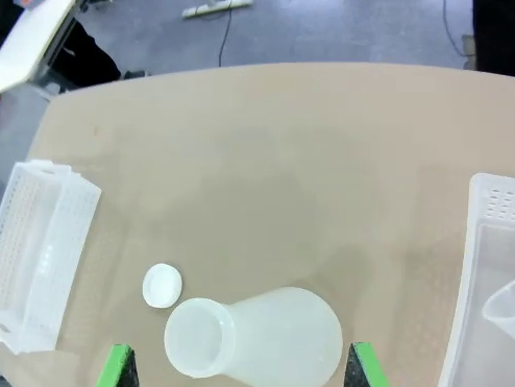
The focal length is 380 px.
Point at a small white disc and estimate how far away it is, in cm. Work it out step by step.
Pixel: (161, 285)
Opposite edges: (162, 263), (162, 308)
Span in the image = 308 − 263 = 45 px
Actual span ≈ 5.4 cm
Depth = focal length × actual span ÷ span in the image = 380 × 5.4 ÷ 45 = 45.6 cm
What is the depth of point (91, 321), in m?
0.510
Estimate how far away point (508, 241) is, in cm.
27.5
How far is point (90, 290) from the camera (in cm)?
52.6
